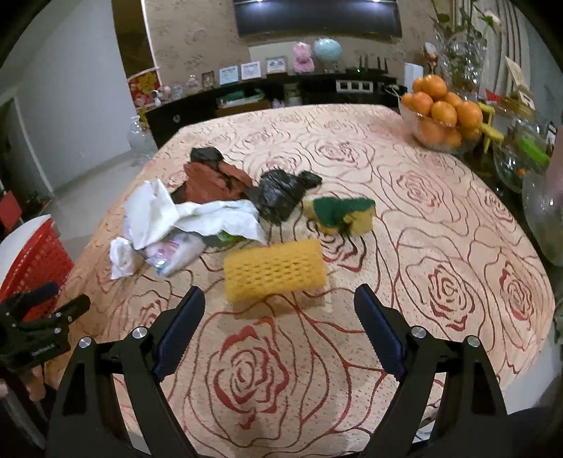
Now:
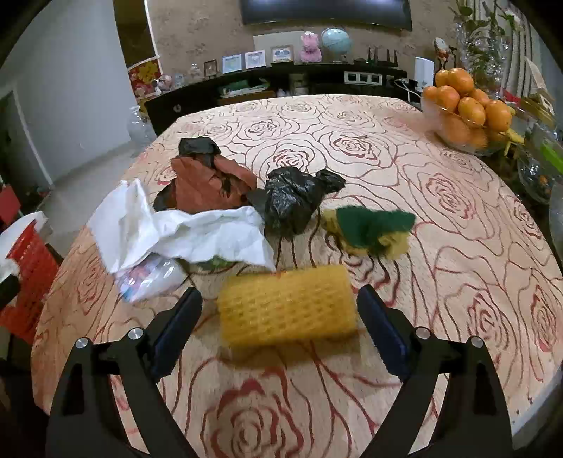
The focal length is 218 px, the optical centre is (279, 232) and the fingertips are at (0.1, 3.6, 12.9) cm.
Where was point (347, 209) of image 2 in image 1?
[322, 199]
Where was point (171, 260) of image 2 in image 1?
[188, 234]
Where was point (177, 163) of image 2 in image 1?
[189, 168]
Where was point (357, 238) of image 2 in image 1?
[328, 220]
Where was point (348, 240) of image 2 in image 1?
[321, 221]
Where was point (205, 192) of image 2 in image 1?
[211, 190]
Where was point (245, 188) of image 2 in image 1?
[243, 186]
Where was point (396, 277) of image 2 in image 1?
[363, 250]
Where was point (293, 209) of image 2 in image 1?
[280, 200]
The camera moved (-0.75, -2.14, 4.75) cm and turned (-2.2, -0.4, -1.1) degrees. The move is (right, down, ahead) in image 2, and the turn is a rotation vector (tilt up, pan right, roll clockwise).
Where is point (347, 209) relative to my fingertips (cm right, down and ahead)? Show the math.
Match in image 1: (322, 199)
Lens distortion: too large to triangulate
Estimated depth ≈ 15.0 cm
Right of the camera ≈ 4.9 cm
Down from the camera ≈ -1.6 cm
Offset = (right, down, depth) - fingertips = (4.9, -1.6, 15.0) - (0.1, 3.6, 12.9) = (4.8, -5.2, 2.1) cm
Between the fingers? no
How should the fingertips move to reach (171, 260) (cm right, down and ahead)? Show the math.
Match in image 1: (188, 234)
Lens distortion: too large to triangulate
Estimated depth ≈ 14.0 cm
Right of the camera ≈ -7.7 cm
Down from the camera ≈ 2.0 cm
Offset = (right, down, depth) - fingertips = (-7.7, 2.0, 14.0) - (0.1, 3.6, 12.9) = (-7.8, -1.6, 1.1) cm
Between the fingers? no
